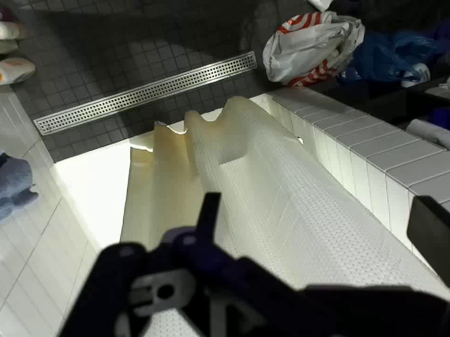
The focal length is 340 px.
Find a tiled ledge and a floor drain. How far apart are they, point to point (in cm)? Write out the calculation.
Tiled ledge: pixel (389, 166), depth ~ 71.9 cm
Floor drain: pixel (101, 108), depth ~ 134.9 cm
Gap across the image ~ 91.1 cm
Depth gap = 134.9 - 71.9 = 63.0 cm
Straight-line distance = sqrt(gap across the image**2 + depth gap**2) = sqrt(91.1**2 + 63.0**2) = 110.8 cm
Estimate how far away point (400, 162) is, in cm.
72.4
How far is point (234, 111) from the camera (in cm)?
129.1
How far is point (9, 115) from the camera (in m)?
1.159
